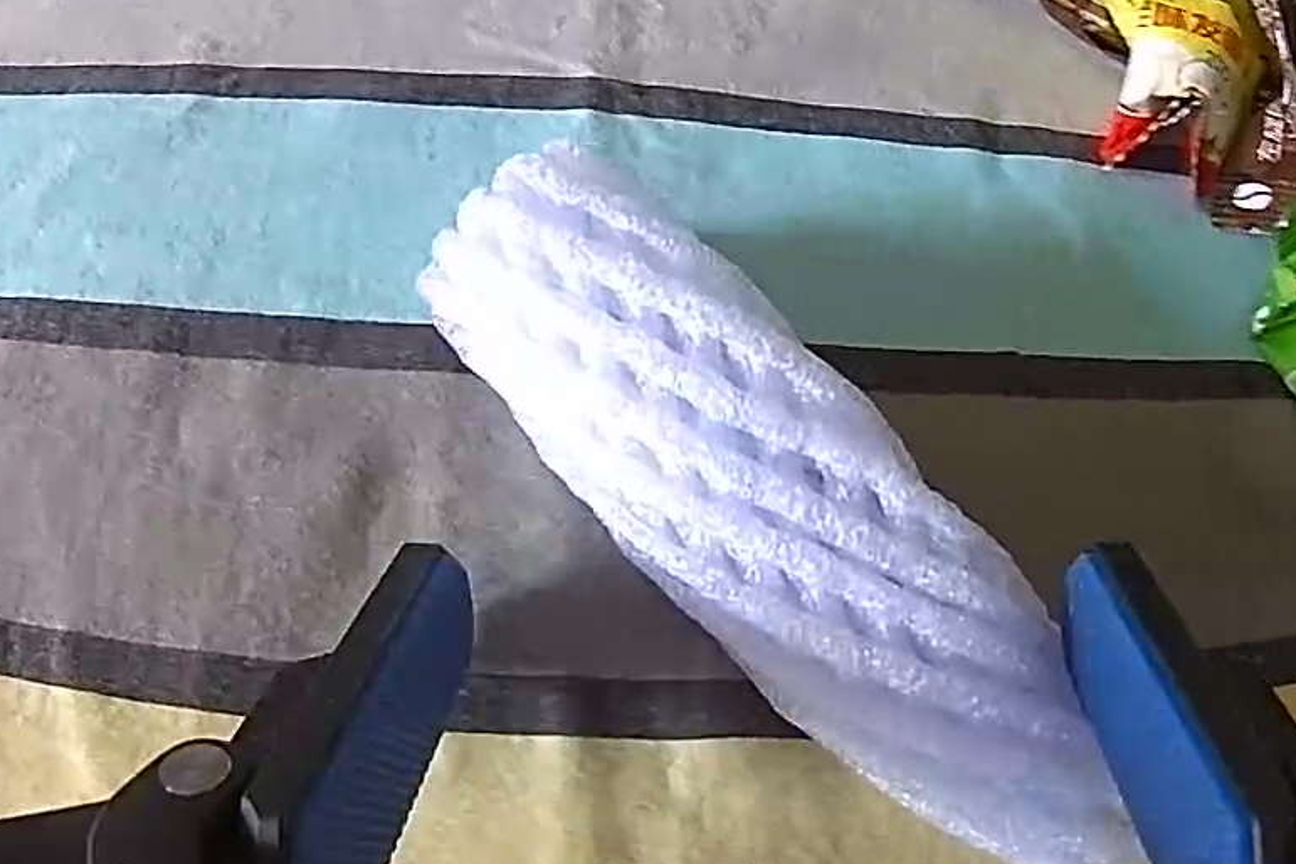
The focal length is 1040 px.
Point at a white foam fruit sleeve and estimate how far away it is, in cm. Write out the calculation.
Position in the image: (763, 540)
Opposite edges: (701, 627), (897, 434)
Apparent size = sqrt((897 - 701)^2 + (627 - 434)^2) = 275 px
Physical size: about 3.3 cm
Depth = focal length * physical size / apparent size = 1040 * 3.3 / 275 = 12.5 cm
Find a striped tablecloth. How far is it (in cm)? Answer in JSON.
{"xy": [74, 153], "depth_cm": 15.0}
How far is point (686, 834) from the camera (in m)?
0.113
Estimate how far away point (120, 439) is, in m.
0.125
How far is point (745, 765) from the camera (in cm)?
12.0
